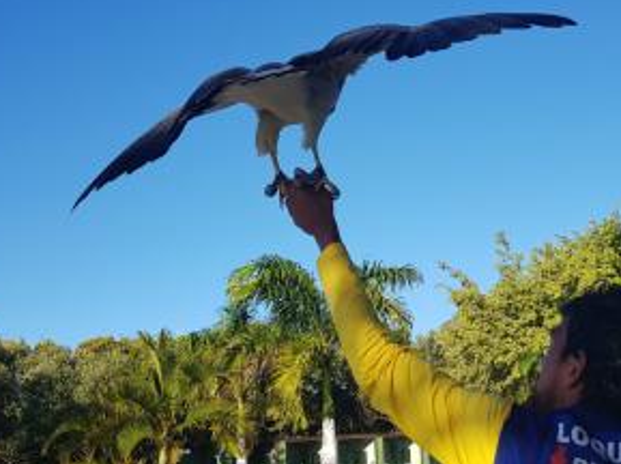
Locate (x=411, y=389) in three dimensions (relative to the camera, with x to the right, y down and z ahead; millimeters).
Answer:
(182, 287, 1745)

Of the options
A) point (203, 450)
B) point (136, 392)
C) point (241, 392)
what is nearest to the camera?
point (136, 392)

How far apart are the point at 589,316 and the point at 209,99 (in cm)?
79

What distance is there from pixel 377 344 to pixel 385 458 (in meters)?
40.7

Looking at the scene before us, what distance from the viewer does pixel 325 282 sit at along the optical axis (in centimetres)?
196

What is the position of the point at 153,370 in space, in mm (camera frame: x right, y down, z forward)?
(-3410, 3063, 21728)

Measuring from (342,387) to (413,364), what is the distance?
101 feet

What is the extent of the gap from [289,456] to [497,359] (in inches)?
551

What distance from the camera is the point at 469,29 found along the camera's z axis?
1.76 m

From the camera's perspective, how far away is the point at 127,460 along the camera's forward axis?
67.1 ft

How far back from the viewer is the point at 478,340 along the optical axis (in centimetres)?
3130

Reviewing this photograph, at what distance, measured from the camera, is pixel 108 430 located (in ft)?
66.5

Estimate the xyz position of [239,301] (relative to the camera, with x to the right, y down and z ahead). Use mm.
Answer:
(-1793, 1813, 25297)

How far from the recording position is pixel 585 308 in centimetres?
173

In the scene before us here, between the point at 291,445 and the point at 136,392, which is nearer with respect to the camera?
the point at 136,392

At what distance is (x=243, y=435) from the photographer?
2364 cm

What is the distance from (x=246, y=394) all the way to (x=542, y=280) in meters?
11.4

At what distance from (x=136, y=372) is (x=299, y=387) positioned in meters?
4.38

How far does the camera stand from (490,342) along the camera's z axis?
102 ft

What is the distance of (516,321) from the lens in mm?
30846

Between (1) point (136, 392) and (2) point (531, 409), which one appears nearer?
(2) point (531, 409)

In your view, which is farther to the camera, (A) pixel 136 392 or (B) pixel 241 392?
(B) pixel 241 392

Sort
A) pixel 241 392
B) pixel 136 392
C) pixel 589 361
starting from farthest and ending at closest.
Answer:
pixel 241 392
pixel 136 392
pixel 589 361
